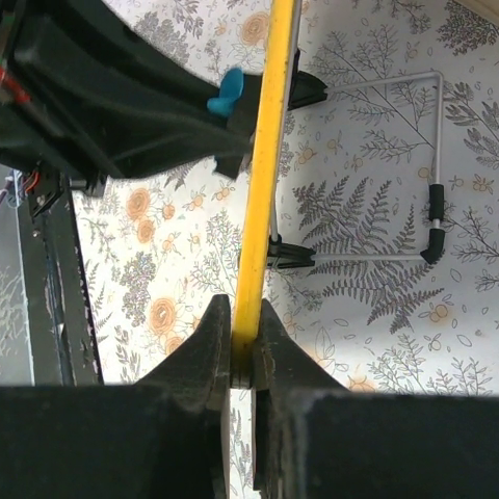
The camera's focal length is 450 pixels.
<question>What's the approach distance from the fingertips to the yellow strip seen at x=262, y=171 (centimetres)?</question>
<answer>approx. 0.7 cm</answer>
